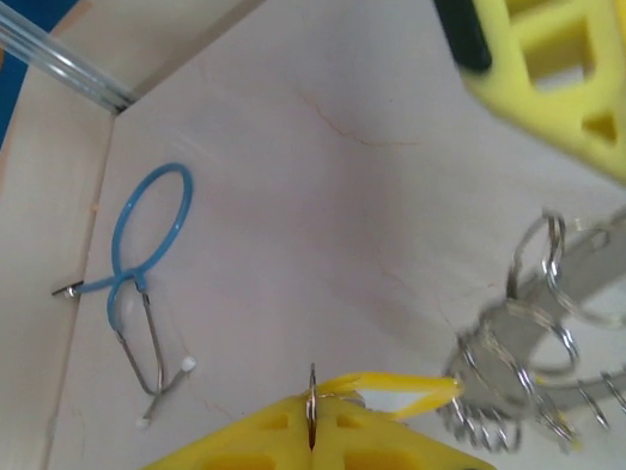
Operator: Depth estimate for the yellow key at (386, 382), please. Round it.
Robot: The camera is 4 in from the yellow key at (386, 382).
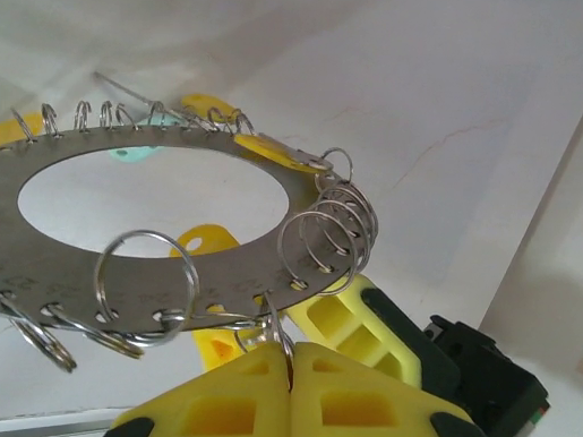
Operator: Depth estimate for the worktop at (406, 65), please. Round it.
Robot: The camera is 14 in from the worktop at (406, 65).
